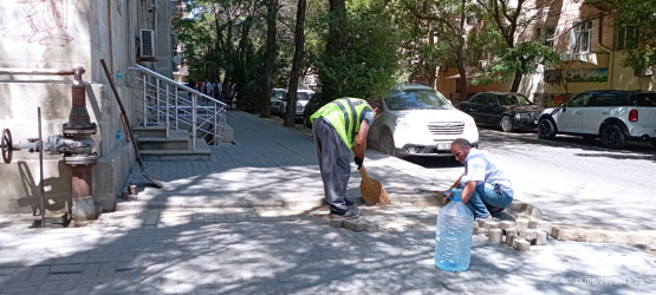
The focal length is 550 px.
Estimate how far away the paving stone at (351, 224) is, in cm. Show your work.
Edge pixels: (341, 225), (364, 225)
Real span ~ 23.6 cm
Span in the image = 364 - 341 = 23 px
Distance from the camera = focal length * real span / span in the image = 550 * 23.6 / 23 = 564.3 cm
